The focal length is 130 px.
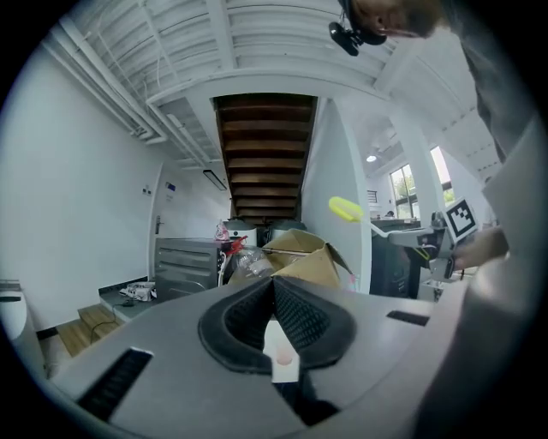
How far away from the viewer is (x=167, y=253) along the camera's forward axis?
2.336ft

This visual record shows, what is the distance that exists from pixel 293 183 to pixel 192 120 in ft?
6.248

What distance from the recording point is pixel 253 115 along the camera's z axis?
1.381 metres

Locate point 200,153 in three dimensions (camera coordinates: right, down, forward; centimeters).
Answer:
(-127.6, -112.5, 201.5)

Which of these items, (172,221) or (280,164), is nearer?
(280,164)

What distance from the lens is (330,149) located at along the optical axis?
1327mm

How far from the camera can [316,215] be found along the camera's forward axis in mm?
1817

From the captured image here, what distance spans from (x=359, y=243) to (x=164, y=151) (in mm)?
3146

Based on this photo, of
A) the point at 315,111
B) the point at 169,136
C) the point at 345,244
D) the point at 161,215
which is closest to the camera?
the point at 345,244

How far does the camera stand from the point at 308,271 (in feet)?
1.851

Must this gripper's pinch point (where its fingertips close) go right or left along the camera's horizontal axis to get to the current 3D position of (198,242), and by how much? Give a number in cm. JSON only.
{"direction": "left", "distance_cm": 46.4}

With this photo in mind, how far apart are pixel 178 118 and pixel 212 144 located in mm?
682

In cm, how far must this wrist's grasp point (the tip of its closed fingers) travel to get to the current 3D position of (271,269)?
85.6

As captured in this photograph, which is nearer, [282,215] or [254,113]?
[254,113]

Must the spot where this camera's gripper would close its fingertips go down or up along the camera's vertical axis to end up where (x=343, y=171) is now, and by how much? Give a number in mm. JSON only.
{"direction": "up", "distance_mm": 466}

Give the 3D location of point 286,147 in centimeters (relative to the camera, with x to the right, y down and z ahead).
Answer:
(20.2, -95.5, 166.5)

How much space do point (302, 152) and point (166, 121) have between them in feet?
6.308

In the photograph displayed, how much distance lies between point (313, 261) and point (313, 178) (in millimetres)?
1659

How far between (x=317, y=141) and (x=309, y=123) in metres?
0.349

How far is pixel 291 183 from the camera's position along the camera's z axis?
2.104m

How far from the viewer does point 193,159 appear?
7.175ft

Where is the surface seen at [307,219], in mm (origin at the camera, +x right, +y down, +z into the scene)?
(641, 76, 2250)

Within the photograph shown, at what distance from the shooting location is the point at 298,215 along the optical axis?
2.722m

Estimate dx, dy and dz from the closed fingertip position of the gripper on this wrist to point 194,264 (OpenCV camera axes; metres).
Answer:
(-0.487, 0.251, 0.595)

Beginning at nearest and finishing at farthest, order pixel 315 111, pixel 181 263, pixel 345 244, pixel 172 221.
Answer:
1. pixel 181 263
2. pixel 345 244
3. pixel 315 111
4. pixel 172 221

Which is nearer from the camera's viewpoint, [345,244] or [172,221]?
[345,244]

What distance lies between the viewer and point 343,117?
100.4cm
